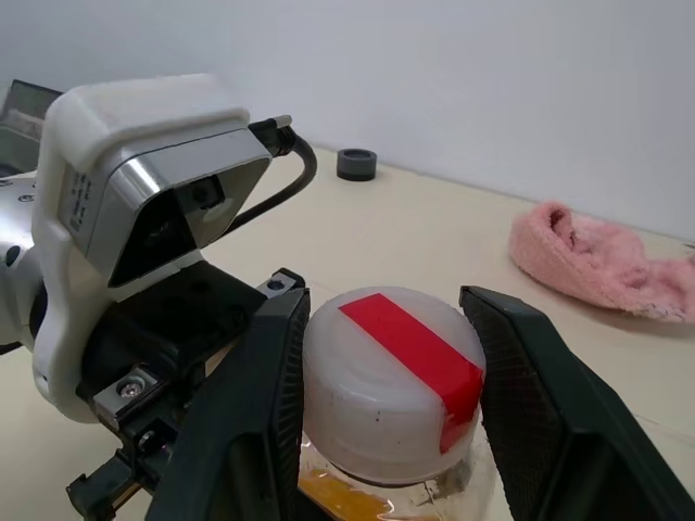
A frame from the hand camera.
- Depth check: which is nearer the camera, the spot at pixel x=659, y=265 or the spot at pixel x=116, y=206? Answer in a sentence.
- The spot at pixel x=659, y=265 and the spot at pixel x=116, y=206 differ in depth, and the closer of them is the spot at pixel x=116, y=206.
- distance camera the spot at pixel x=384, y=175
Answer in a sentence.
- In camera coordinates, the spot at pixel x=384, y=175 has a depth of 697 millimeters.
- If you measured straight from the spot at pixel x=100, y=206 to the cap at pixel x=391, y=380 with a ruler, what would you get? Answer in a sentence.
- The direct distance between the spot at pixel x=100, y=206 and the cap at pixel x=391, y=380 works out to 75 millimeters.
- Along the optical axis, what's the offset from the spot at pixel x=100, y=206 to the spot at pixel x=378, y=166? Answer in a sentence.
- With the spot at pixel x=100, y=206 set to zero depth, the spot at pixel x=378, y=166 sits at 635 millimeters.
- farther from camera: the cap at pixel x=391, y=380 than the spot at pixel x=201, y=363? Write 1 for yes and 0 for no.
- 0
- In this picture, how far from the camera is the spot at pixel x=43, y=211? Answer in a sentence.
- Along the camera's viewing axis, the spot at pixel x=43, y=211 is 106 millimeters out.
